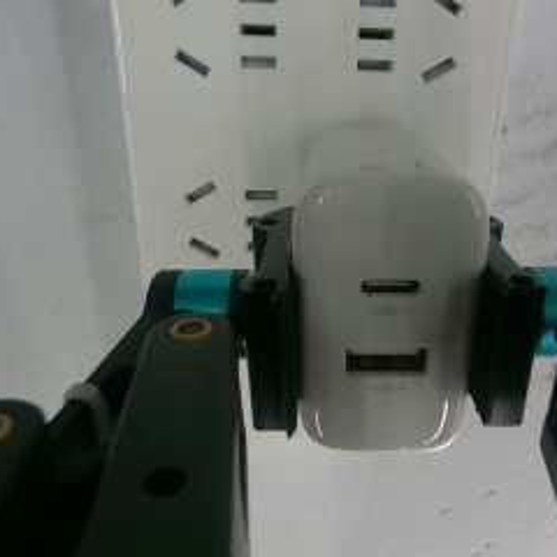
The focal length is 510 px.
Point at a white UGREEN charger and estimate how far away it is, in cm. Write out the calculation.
Position in the image: (391, 216)
Edge pixels: (300, 286), (479, 286)
Size in the image = 479 − 300 = 179 px
Actual size ≈ 2.6 cm
Distance = focal length × actual size / size in the image = 510 × 2.6 / 179 = 7.4 cm
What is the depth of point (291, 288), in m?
0.07
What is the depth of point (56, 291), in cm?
15.8
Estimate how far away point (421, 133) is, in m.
0.12
